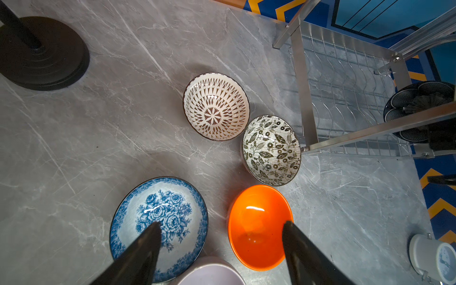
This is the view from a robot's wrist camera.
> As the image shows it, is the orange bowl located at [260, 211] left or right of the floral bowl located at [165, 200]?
right
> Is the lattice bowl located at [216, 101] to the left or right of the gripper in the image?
left
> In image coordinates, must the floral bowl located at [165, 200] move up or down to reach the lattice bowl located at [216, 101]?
up
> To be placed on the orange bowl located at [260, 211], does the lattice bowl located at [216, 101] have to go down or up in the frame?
down
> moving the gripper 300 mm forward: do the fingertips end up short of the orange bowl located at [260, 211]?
no
